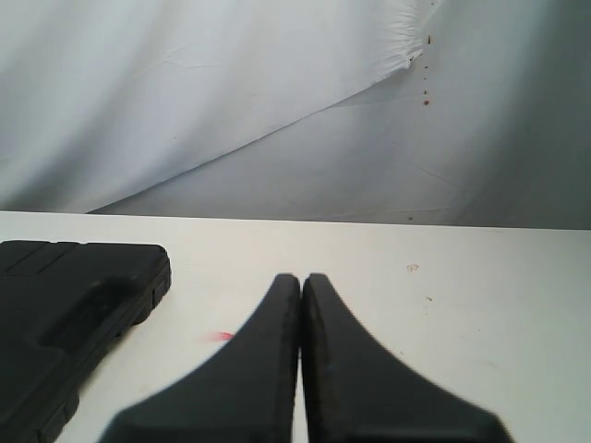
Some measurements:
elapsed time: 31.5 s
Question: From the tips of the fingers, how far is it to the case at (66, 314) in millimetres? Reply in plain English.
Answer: 372 mm.

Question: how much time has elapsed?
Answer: 31.5 s

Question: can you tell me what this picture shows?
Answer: a mostly bare white tabletop with a black object on the left, a dark gripper at the bottom and a greyish plastic-like sheet behind it.

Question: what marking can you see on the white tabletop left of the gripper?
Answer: a faint red smudge

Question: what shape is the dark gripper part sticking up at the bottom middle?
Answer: a narrow upright spike that flares out at the base

